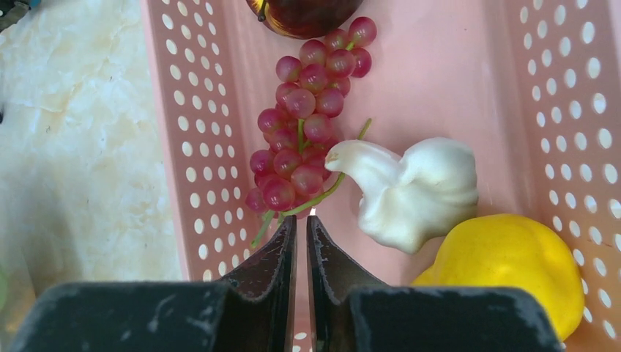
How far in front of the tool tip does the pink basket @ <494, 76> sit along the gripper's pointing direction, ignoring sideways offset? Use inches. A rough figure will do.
4
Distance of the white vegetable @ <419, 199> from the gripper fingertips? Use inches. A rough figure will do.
3
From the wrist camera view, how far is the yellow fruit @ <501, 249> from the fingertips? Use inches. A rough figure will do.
4
